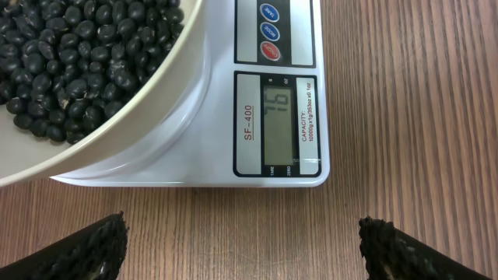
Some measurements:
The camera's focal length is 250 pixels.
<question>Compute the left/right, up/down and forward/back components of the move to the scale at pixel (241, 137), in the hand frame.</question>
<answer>Left: 0.4 cm, then up: 0.5 cm, then forward: 7.1 cm</answer>
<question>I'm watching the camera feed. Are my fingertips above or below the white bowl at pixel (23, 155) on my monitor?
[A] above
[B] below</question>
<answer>[B] below</answer>
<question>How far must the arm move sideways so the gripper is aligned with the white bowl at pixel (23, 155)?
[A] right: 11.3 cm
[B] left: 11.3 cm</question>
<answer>[B] left: 11.3 cm</answer>
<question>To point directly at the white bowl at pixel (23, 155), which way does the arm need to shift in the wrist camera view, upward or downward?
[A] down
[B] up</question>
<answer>[B] up</answer>
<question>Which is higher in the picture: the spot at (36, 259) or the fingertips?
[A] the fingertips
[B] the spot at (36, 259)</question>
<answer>[A] the fingertips</answer>
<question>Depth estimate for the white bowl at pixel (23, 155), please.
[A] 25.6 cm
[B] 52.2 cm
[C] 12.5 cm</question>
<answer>[C] 12.5 cm</answer>
